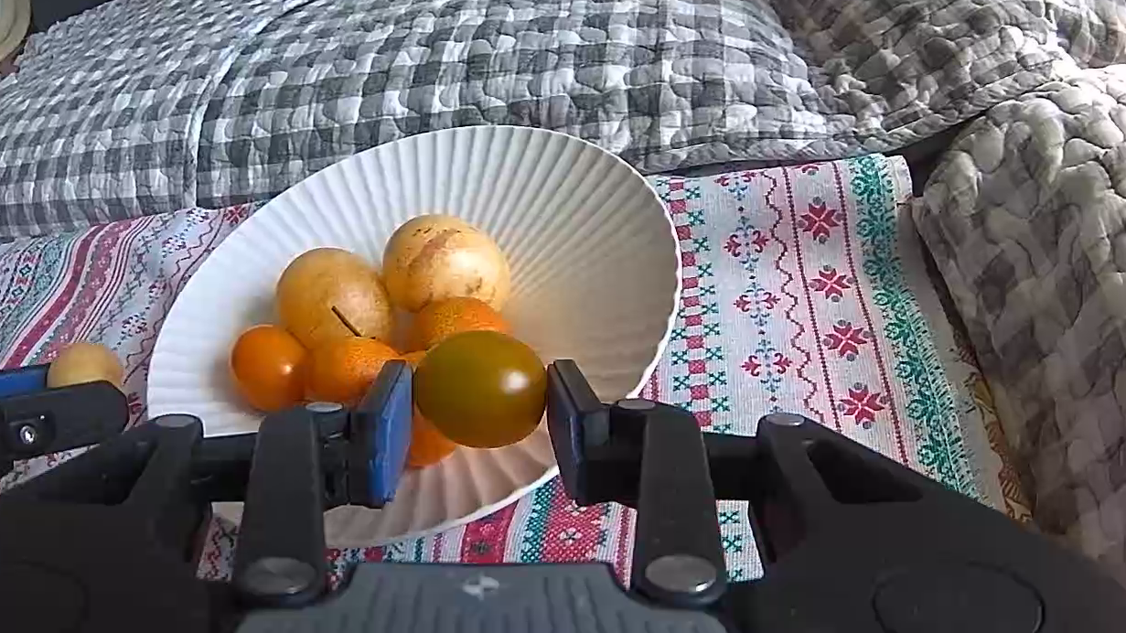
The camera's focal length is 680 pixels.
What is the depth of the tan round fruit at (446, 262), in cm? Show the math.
Physical span ≈ 4.5 cm
Opposite edges: (383, 264), (505, 261)
Apparent span = √((505 - 383)² + (264 - 261)²) = 122 px
Distance = focal length × physical span / apparent span = 680 × 4.5 / 122 = 25.1 cm
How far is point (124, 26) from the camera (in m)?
0.720
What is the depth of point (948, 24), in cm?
25.1
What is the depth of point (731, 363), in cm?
22.4
